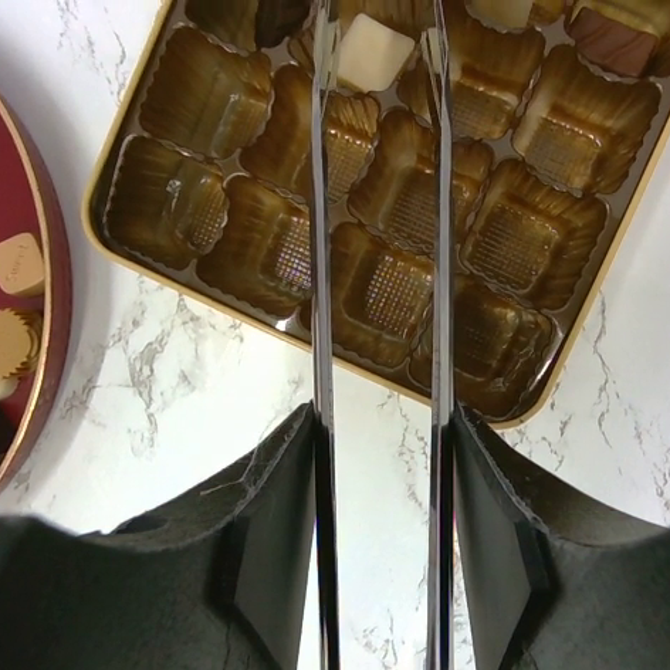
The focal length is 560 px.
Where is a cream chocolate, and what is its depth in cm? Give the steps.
Position in the image: (372, 51)
Endpoints: (353, 89), (385, 27)
Size in pixels = √((385 − 353)² + (89 − 27)²) = 70 px
Real size ≈ 2.8 cm
Distance from the camera = focal length × real size ÷ size in pixels = 560 × 2.8 ÷ 70 = 22.4 cm
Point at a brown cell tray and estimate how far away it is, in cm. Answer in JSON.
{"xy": [351, 213], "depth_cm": 19.9}
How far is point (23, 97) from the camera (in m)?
0.263
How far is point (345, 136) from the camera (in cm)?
23.9
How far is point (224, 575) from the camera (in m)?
0.062
